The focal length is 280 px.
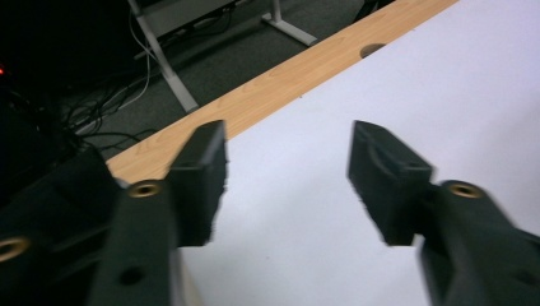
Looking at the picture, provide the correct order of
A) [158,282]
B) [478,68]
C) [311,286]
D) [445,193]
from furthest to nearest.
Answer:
[478,68]
[311,286]
[445,193]
[158,282]

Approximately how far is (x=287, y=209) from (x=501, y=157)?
196mm

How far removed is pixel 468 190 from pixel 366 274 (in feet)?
0.51

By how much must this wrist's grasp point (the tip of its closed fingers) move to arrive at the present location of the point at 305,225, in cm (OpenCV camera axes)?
(2.5, 6.6, 12.8)

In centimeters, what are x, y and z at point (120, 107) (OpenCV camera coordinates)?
(-83.4, -25.4, 153.3)

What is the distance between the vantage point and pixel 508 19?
36.3 centimetres

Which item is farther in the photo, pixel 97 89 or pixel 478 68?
pixel 97 89

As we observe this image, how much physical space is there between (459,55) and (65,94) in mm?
2027

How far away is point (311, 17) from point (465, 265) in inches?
77.33

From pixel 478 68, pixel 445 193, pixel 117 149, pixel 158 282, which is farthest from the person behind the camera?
pixel 117 149

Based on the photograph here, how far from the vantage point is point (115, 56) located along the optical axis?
4.810 feet

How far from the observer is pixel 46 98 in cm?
151.5

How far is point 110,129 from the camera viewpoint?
1429 mm

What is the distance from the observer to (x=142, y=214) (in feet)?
0.22

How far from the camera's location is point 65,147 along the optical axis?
128.1 centimetres

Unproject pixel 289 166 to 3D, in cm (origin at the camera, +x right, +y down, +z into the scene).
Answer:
(2.0, 1.3, 27.6)

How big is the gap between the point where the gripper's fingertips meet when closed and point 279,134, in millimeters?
198

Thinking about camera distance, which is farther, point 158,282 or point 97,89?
point 97,89

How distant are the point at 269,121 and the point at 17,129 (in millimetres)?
1252

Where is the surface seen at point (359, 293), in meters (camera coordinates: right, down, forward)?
(0.064, 0.101, 0.197)

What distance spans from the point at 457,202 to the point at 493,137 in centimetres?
25.3

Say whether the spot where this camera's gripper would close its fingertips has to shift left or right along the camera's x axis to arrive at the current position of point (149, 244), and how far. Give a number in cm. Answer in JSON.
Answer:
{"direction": "left", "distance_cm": 3.0}

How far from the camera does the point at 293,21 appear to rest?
1787 mm

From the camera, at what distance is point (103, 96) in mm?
1621

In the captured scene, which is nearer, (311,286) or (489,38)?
(311,286)

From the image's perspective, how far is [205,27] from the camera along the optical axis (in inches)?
76.04

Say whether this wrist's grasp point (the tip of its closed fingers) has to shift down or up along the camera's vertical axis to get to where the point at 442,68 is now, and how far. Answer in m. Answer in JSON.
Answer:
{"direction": "up", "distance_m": 0.097}
